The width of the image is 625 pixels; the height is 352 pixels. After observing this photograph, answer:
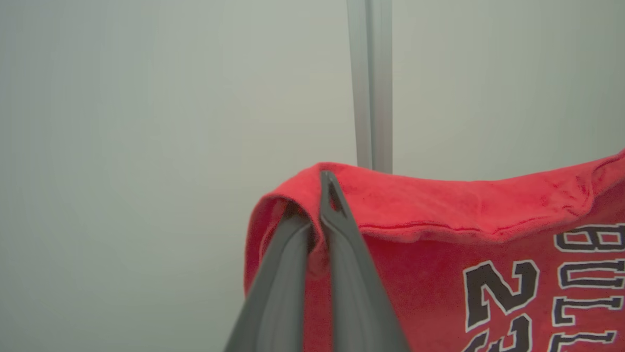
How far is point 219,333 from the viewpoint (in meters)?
0.47

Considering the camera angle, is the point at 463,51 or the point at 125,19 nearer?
the point at 125,19

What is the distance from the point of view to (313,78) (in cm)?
37.5

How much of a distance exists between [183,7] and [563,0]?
0.66m

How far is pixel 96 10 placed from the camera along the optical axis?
273 mm

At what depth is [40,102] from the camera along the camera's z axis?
0.928ft

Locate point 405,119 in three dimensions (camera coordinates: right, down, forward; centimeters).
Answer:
(16.3, -9.9, 44.7)

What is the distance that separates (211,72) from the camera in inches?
13.16

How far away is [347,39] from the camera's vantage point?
14.61 inches

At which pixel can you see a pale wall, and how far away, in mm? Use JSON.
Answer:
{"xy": [130, 115], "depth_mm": 321}

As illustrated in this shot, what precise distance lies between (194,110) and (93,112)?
0.12 m

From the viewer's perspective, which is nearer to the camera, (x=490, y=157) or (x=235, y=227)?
(x=235, y=227)

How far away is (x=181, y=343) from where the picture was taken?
0.46 metres

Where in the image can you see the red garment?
(446,257)

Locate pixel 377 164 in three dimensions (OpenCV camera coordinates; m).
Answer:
(0.116, -0.020, 0.459)

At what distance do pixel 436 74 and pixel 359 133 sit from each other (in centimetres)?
17.1

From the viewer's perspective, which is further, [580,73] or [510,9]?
[580,73]

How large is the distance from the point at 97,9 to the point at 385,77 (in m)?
0.40

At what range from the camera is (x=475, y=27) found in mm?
424
